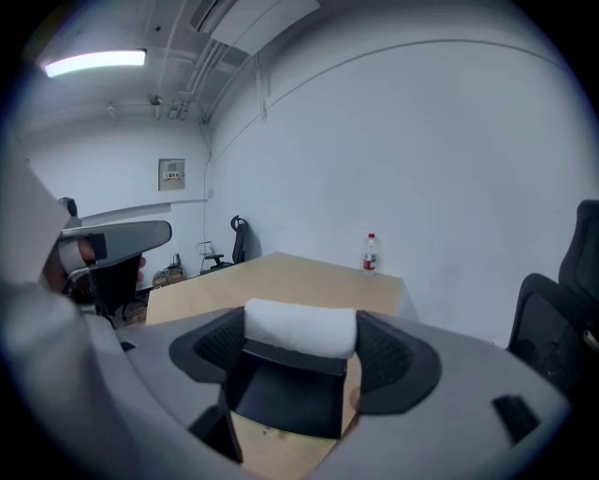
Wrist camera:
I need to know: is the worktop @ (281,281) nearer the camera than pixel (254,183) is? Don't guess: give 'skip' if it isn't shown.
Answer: yes
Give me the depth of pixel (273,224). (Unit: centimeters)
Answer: Relative to the camera, pixel (273,224) sits at a depth of 126.8 cm.
